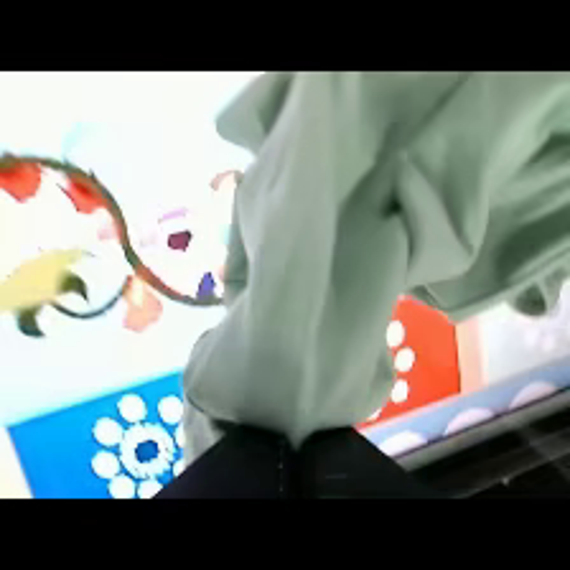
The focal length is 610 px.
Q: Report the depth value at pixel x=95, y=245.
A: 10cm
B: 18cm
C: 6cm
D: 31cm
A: D
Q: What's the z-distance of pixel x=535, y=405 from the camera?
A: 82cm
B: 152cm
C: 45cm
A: C
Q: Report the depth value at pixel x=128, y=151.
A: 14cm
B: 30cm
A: B
